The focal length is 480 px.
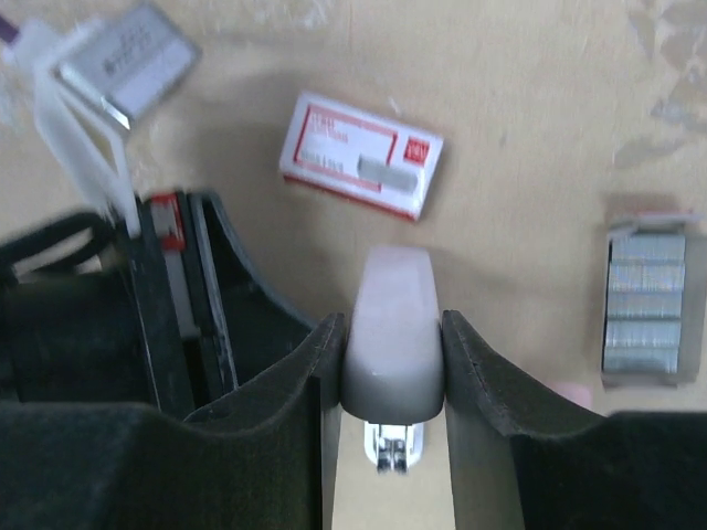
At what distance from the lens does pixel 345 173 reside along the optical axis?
220 millimetres

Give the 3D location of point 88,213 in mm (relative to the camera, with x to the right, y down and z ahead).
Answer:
(-79, -15, 152)

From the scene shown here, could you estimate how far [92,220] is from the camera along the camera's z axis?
15.3 centimetres

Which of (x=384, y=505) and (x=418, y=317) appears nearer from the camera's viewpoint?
(x=418, y=317)

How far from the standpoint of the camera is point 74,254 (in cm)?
17.2

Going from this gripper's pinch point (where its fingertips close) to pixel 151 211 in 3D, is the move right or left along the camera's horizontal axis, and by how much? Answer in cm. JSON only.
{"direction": "left", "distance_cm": 7.5}

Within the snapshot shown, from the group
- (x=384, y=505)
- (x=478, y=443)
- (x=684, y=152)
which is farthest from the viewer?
(x=384, y=505)

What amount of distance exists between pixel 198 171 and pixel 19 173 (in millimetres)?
96

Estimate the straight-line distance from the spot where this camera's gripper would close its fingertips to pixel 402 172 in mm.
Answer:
89

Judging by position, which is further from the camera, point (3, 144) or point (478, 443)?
point (3, 144)

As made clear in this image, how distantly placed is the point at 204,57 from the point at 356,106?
0.078 metres

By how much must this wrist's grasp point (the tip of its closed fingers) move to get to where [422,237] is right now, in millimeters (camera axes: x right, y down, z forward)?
(21, -31, 84)

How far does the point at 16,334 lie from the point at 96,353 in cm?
2.1

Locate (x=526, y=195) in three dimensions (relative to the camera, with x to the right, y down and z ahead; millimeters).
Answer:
(82, -33, 222)

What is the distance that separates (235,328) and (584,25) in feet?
0.661

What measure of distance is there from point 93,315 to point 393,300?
0.307 ft

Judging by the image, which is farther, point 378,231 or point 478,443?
point 378,231

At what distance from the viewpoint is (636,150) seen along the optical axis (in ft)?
0.695

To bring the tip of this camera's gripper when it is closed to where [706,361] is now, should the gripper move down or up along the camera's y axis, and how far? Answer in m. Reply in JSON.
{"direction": "down", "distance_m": 0.030}

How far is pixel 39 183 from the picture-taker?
0.858ft

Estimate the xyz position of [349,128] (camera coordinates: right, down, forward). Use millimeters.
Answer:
(-1, -61, 217)

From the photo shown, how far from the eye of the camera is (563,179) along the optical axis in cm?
21.9

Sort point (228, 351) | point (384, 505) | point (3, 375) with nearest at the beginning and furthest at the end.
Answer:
point (3, 375) → point (228, 351) → point (384, 505)

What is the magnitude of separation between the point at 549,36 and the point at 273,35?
129mm

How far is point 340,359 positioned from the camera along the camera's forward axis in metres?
0.130

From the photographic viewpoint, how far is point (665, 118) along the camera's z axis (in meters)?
0.208

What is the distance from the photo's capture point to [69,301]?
0.156 meters
